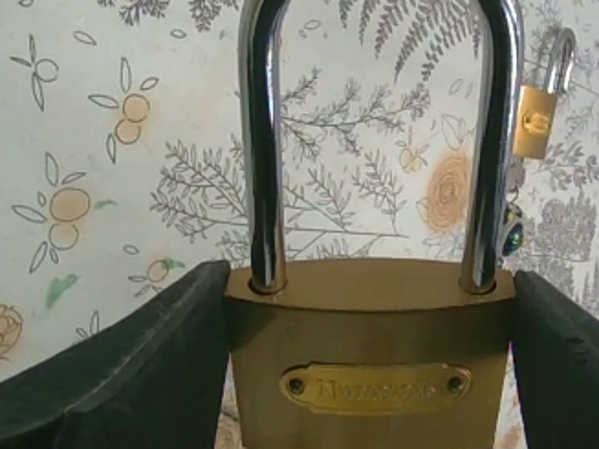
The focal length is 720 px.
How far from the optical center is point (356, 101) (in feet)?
1.018

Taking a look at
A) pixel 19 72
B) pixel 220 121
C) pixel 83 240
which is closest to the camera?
pixel 19 72

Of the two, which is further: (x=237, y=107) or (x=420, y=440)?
(x=237, y=107)

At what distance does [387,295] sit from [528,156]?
0.293 meters

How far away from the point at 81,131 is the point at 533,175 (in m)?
0.308

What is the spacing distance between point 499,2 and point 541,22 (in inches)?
12.91

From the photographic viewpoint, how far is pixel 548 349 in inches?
4.43

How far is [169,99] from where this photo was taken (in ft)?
0.801

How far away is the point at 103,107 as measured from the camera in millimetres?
229

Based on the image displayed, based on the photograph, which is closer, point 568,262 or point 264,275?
point 264,275

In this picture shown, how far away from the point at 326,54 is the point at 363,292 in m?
0.169

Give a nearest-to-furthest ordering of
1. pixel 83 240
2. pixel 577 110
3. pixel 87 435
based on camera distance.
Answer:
pixel 87 435 < pixel 83 240 < pixel 577 110

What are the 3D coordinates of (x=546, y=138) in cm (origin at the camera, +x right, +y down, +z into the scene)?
(14.6, -5.1, 41.0)

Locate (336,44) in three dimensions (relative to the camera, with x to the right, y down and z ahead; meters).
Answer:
(0.015, -0.073, 0.292)

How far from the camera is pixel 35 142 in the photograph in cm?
21.7

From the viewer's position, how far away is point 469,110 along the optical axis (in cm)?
37.5

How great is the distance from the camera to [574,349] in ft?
0.320

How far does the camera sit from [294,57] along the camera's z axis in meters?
0.278

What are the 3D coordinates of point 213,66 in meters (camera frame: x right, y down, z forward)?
(-0.030, -0.055, 0.253)

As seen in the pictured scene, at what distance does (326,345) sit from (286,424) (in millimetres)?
23

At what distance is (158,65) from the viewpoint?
238 millimetres

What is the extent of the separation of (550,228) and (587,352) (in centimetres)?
41.2
